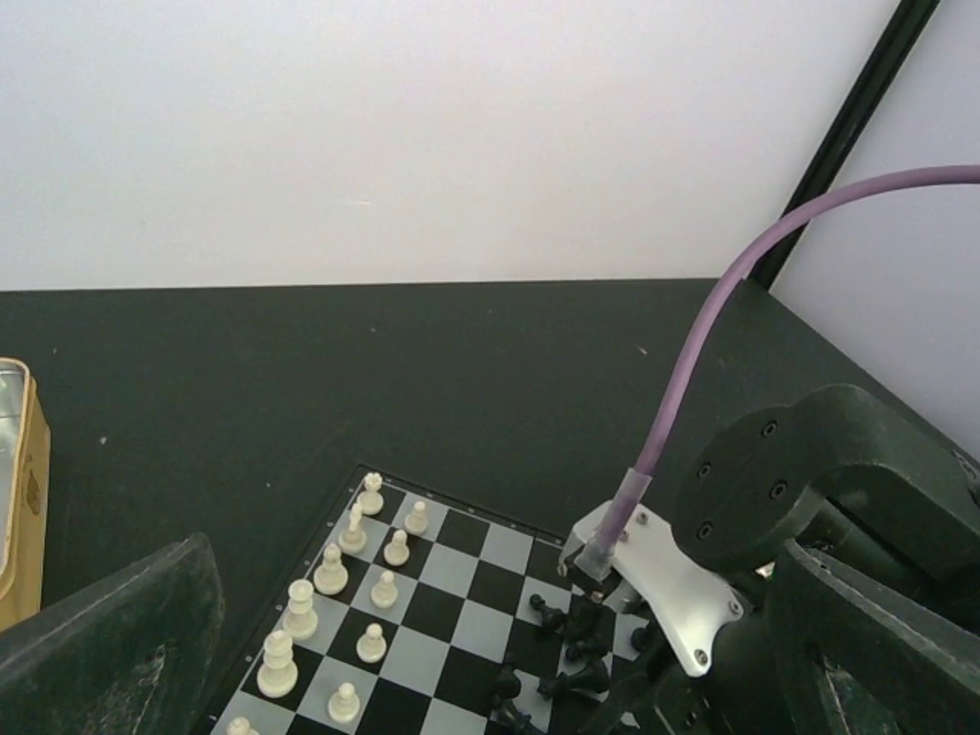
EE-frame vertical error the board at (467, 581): down: 21.4 centimetres
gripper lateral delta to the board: left: 1.9 centimetres
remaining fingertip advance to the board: 21.4 centimetres
